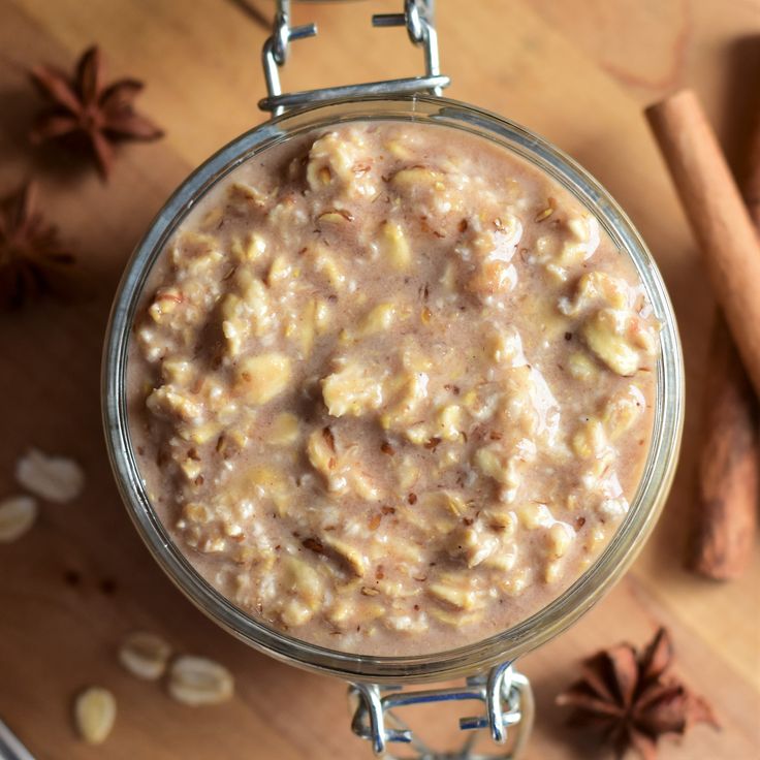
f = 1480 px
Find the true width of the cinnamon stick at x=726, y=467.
1.1 cm
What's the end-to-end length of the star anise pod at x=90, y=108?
About 2.6 cm, I think.
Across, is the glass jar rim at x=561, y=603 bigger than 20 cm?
No
